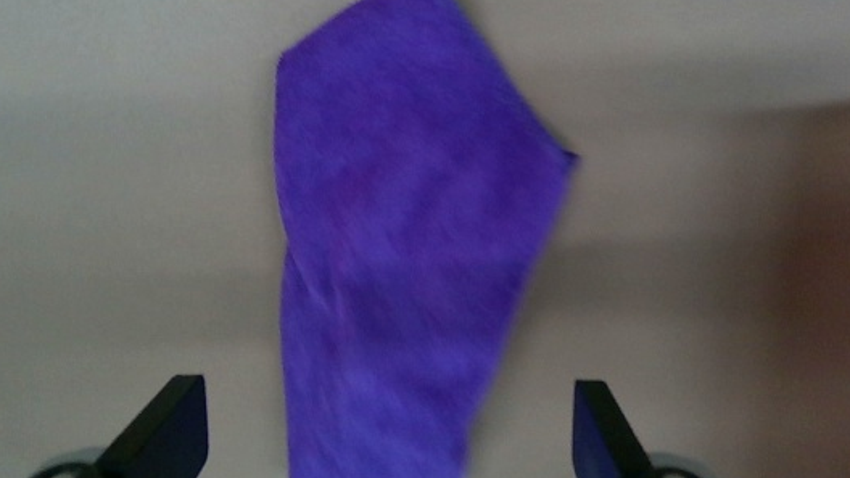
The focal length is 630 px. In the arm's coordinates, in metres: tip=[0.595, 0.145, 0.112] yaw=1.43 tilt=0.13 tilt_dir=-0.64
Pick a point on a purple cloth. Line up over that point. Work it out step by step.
Purple cloth: at (420, 174)
Spot straight below the gripper: (421, 263)
Offset right in the image ≈ -0.001 m
Offset up in the image ≈ 0.035 m
Image right, in the arm's axes = (cos(yaw), sin(yaw)) = (cos(1.43), sin(1.43)) = (0.140, 0.990)
Image up, in the arm's axes = (-sin(yaw), cos(yaw)) = (-0.990, 0.140)
Move = offset right · image right + offset up · image up = -0.001 · (0.140, 0.990) + 0.035 · (-0.990, 0.140) = (-0.035, 0.004) m
New position = tip + move = (0.595, 0.145) + (-0.035, 0.004) = (0.560, 0.149) m
Distance to move = √((-0.035)² + 0.004²) = 0.035 m
Lined up already (within 0.02 m)? 0.035 ≥ 0.02, so no
